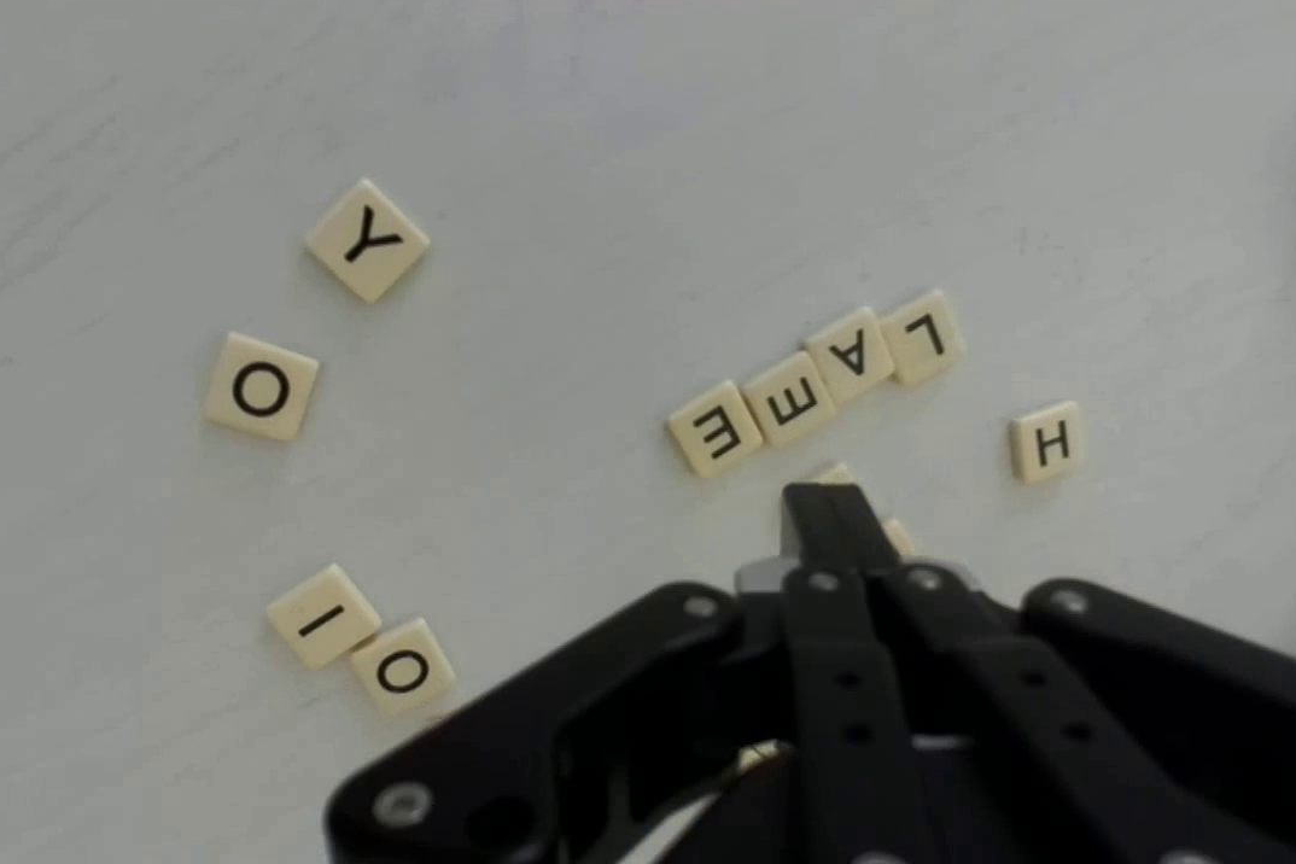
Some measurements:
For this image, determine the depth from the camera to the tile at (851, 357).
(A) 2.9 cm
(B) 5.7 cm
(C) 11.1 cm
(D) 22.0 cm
D
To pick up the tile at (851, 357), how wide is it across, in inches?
0.7 in.
